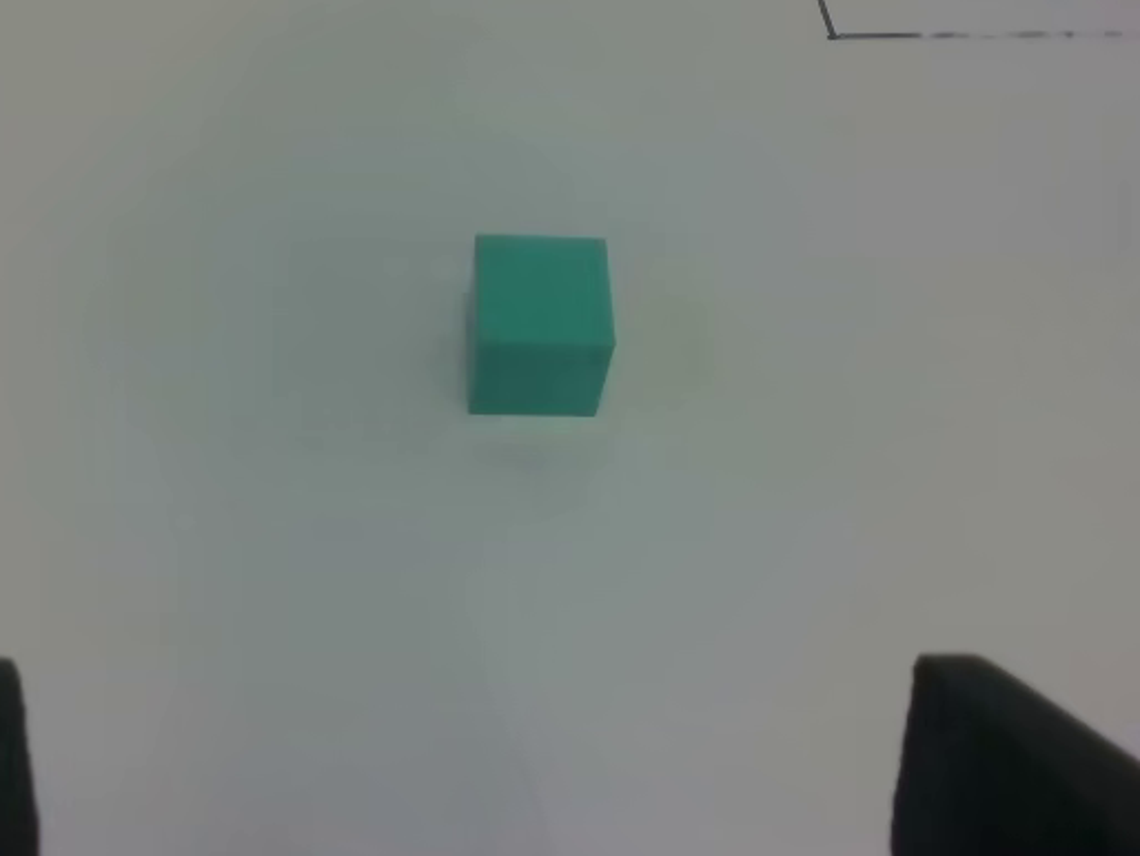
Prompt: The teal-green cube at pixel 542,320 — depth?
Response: 37.6 cm

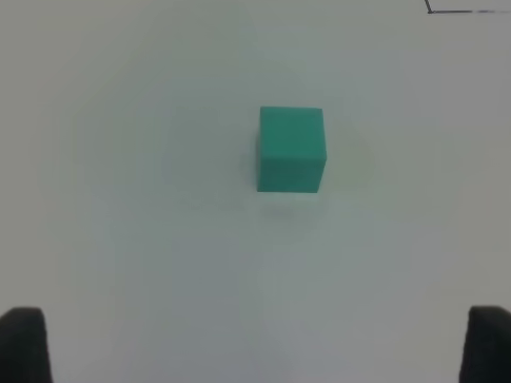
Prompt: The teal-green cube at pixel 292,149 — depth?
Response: 37.5 cm

